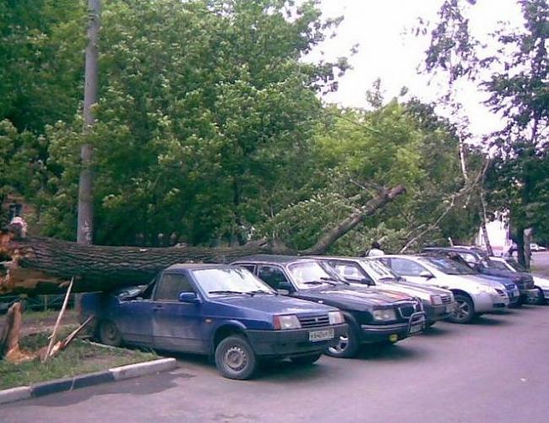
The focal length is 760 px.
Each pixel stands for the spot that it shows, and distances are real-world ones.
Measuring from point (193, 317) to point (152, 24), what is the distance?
318 inches

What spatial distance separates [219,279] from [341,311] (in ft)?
6.67

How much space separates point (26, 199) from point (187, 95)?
4.37m

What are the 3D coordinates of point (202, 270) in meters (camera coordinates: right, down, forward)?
(-1.09, 0.89, 11.44)

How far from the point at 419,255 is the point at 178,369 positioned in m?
10.1

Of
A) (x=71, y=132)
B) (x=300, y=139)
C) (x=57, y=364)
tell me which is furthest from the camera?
(x=300, y=139)

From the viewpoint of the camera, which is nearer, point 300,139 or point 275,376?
point 275,376

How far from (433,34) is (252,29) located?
11372 mm

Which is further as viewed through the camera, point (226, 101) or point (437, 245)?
point (437, 245)

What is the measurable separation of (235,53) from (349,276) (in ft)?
21.3

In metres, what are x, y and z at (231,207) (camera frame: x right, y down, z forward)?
(-1.02, -0.10, 17.81)

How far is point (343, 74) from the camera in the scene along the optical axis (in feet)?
76.5

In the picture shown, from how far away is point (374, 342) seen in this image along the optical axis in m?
12.0

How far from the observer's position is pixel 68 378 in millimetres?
9477

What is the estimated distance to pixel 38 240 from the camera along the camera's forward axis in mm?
11344

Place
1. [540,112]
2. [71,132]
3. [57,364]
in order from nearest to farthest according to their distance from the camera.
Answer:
1. [57,364]
2. [71,132]
3. [540,112]

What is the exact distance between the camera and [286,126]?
711 inches

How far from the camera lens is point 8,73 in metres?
14.9

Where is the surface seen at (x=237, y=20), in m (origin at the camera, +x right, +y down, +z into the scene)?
(-0.90, -4.69, 18.56)

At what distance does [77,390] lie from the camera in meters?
9.41

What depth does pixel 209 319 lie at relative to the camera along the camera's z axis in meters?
10.5

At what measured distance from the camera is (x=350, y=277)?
15.0 m

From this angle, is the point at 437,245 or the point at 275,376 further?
the point at 437,245
